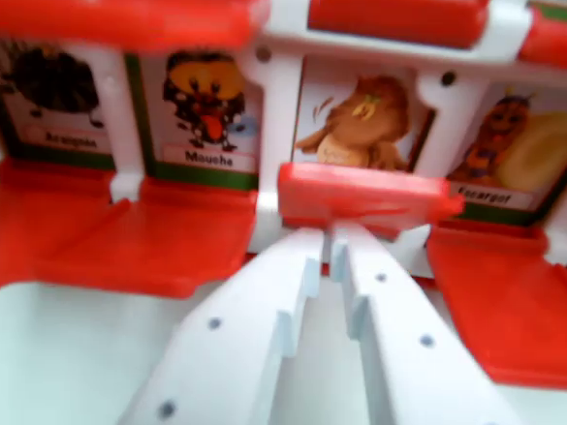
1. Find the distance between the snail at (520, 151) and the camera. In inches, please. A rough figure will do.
3 inches.
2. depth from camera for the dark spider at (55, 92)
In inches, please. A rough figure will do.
3 inches.
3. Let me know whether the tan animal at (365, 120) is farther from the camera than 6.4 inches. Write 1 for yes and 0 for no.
0
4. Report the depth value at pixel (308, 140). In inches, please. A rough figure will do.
3 inches.
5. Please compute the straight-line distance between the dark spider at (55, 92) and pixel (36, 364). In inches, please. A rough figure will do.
3 inches.
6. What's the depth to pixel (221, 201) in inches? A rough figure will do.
3 inches.
